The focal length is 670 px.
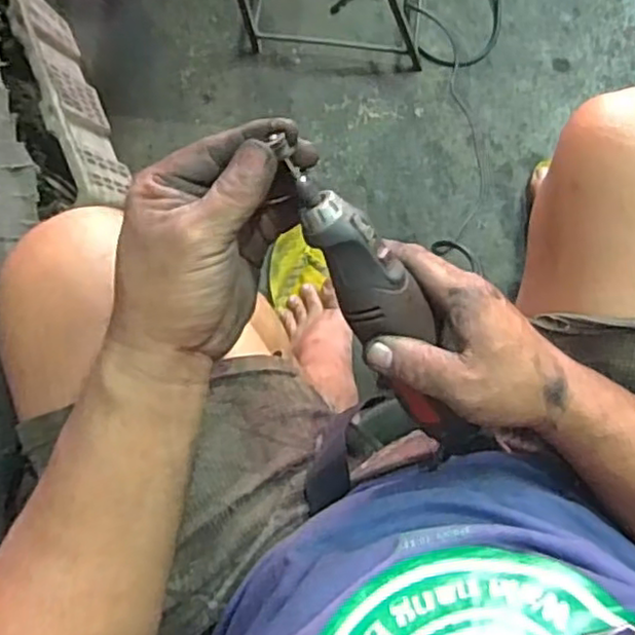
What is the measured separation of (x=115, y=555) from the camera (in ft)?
1.284

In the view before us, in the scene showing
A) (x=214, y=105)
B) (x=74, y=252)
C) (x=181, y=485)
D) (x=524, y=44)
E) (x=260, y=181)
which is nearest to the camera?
(x=260, y=181)

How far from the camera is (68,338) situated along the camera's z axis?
0.477m

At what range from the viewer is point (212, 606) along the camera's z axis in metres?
0.488

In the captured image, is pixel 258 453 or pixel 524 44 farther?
pixel 524 44

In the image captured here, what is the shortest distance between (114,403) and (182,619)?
0.611ft

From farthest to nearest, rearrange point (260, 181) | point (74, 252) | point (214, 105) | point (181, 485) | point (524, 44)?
point (214, 105) > point (524, 44) > point (74, 252) > point (181, 485) > point (260, 181)

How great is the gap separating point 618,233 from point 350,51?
2.264ft

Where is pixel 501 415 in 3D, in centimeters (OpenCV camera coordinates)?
(11.1, 5.7, 40.4)

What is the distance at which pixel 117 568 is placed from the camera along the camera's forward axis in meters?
0.394

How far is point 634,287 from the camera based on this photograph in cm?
41.8

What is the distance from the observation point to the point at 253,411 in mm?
514

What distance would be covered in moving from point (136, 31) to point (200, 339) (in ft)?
2.827

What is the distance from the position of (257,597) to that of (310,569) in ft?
0.139

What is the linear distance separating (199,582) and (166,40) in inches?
33.30

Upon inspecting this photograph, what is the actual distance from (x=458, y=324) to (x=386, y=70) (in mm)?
690

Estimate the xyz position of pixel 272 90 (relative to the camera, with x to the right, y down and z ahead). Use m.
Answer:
(-0.067, -0.351, 1.021)

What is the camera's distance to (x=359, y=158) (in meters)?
0.992

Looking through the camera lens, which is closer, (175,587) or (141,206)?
(141,206)

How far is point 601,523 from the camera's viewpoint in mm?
410

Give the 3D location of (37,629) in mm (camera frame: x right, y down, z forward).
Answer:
(-126, 142, 377)

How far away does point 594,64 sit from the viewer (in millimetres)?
918

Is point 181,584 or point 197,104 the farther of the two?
point 197,104
